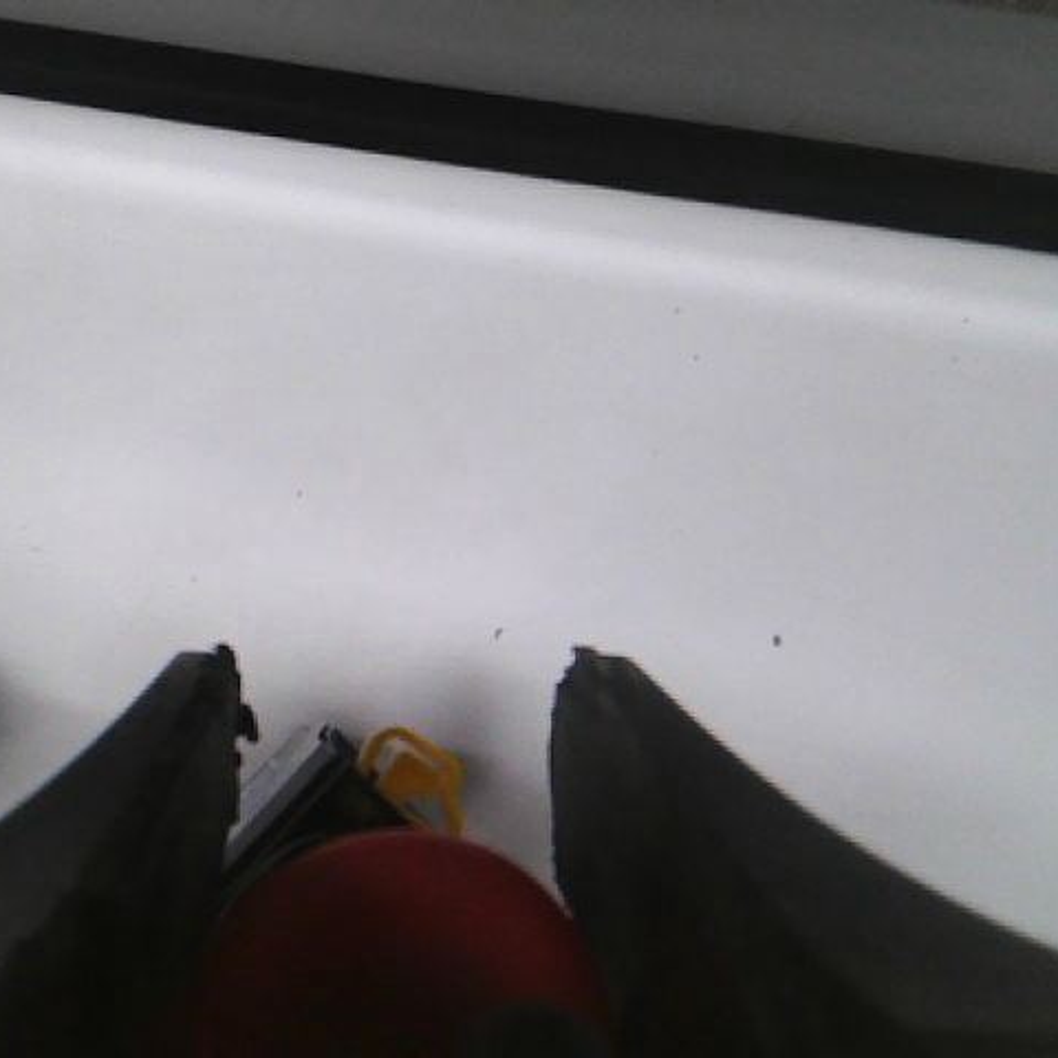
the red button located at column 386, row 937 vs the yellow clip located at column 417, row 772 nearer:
the red button
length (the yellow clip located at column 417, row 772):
1.8 cm
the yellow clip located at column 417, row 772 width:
1.1 cm
